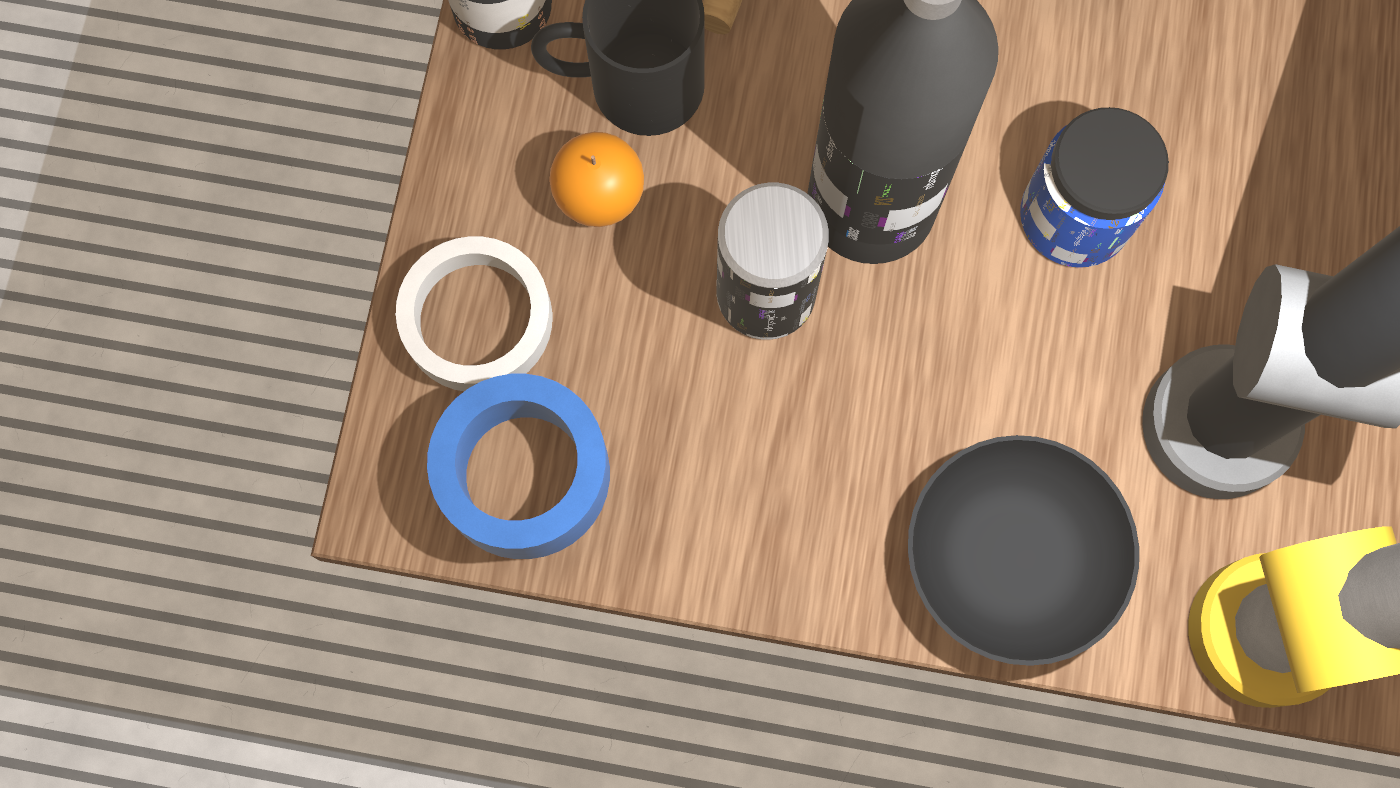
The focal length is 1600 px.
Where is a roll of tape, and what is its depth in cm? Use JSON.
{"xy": [455, 260], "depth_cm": 105.5}
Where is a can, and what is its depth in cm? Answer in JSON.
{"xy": [770, 259], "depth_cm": 94.4}
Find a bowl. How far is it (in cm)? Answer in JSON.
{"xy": [1023, 550], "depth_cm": 102.2}
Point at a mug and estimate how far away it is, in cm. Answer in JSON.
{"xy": [641, 47], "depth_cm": 110.5}
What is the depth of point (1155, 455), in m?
1.028
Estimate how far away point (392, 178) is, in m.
1.759
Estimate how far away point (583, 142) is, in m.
1.036
